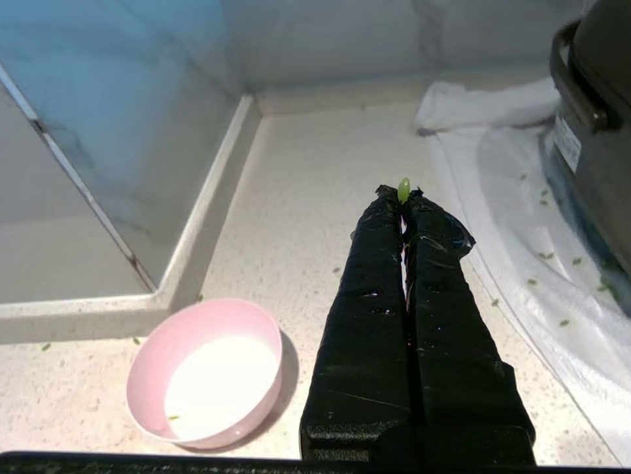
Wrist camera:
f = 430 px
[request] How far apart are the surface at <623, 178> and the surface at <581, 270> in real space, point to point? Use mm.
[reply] approx 106 mm
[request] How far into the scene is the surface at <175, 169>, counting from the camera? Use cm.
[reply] About 44.2 cm from the camera.
